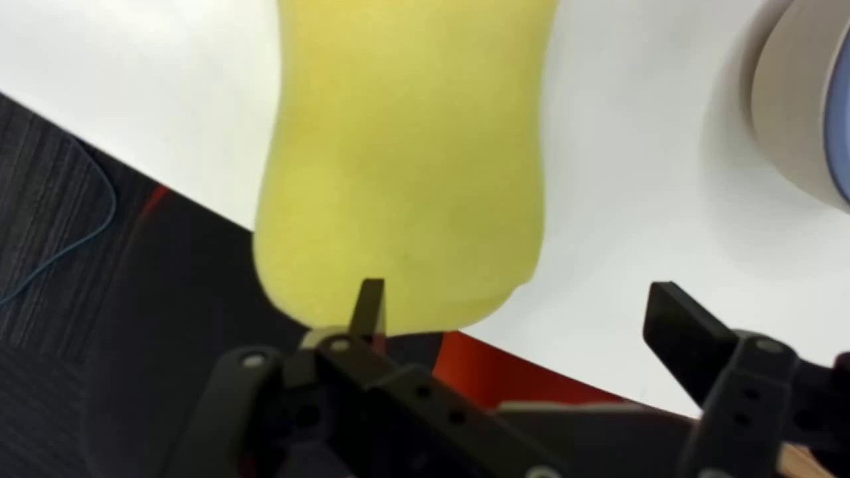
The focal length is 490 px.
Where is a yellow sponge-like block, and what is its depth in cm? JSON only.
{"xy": [402, 198], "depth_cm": 18.7}
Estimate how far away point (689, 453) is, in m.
0.07
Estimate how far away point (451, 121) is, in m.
0.18
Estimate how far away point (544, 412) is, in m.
0.10
